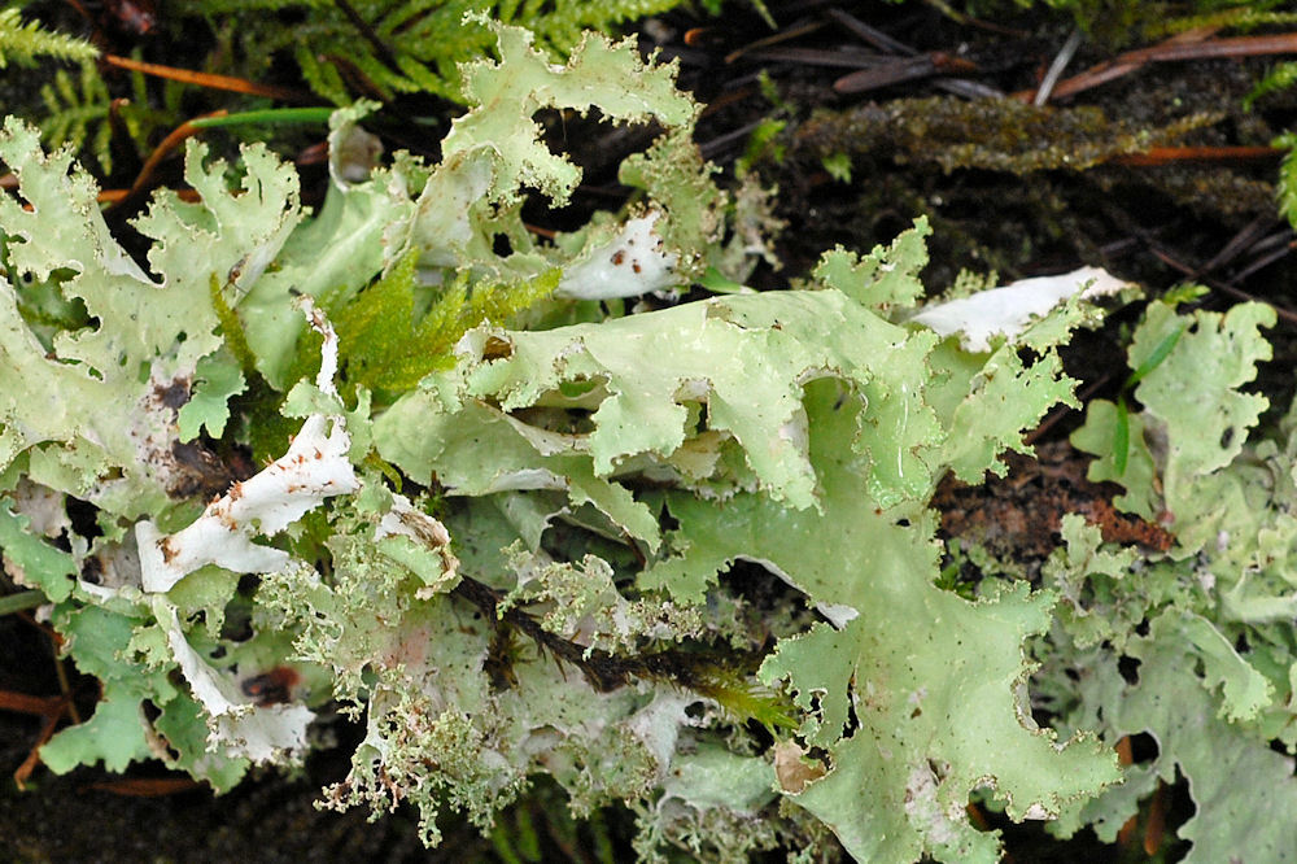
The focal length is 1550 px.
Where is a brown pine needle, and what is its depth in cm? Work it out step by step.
Location: (212, 81)
Opposite edges: (103, 57), (318, 101)
Span in the image = sqrt((318 - 103)^2 + (101 - 57)^2) = 219 px
Real span ≈ 2.0 cm
Distance = focal length * real span / span in the image = 1550 * 2.0 / 219 = 14.2 cm
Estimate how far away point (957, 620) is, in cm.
12.2
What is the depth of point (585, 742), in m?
0.125
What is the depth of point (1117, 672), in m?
0.137
